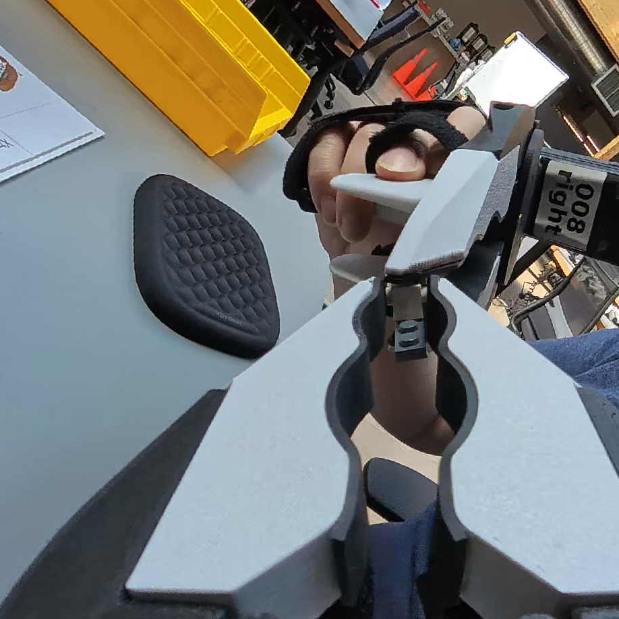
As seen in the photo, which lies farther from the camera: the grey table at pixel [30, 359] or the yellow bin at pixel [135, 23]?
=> yellow bin
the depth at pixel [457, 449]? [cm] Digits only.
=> 7.9
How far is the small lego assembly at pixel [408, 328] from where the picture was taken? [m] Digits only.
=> 0.141
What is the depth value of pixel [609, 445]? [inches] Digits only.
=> 3.0
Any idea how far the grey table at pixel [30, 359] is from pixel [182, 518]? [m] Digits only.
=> 0.289
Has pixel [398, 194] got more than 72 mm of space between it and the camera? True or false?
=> true
